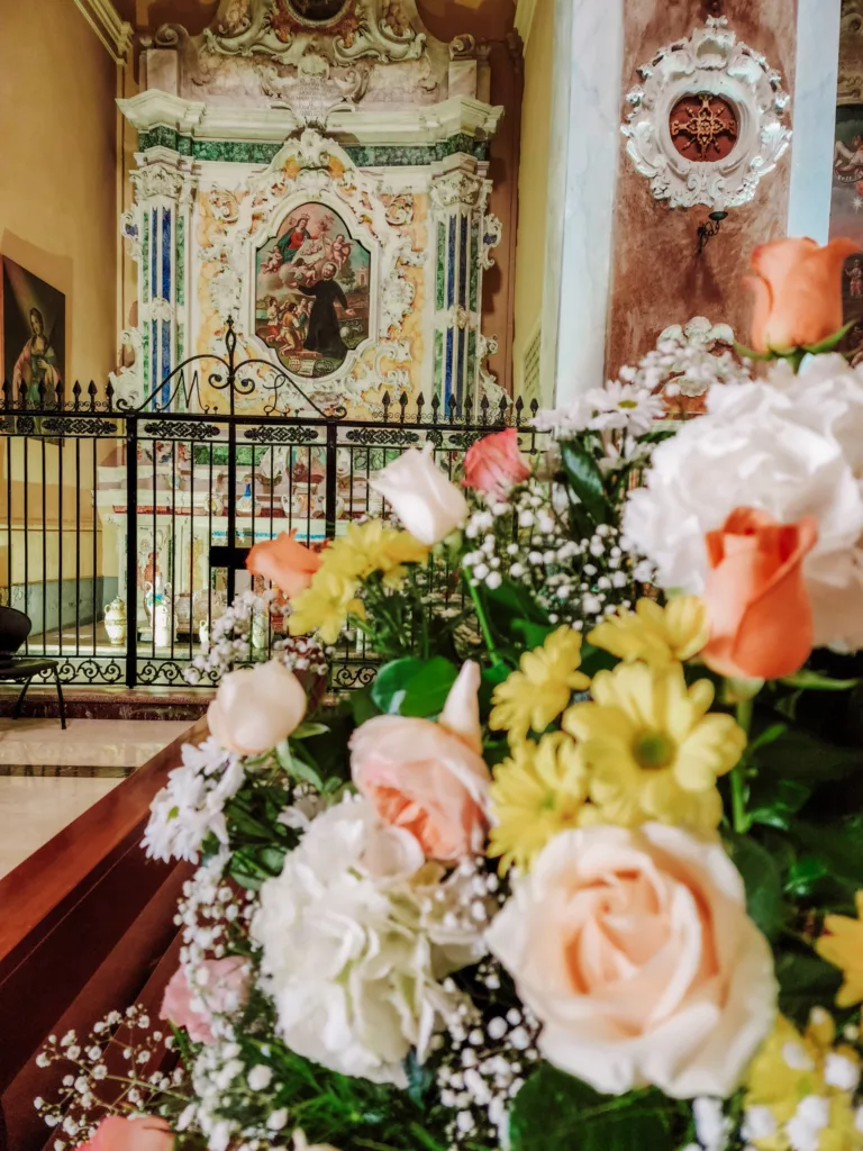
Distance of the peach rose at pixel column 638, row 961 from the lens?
12.4 inches.
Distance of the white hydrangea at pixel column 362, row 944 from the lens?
13.0 inches.
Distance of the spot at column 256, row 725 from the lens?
13.5 inches.
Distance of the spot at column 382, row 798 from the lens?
13.2 inches.
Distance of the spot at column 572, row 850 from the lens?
12.5 inches.
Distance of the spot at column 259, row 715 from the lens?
13.5 inches.
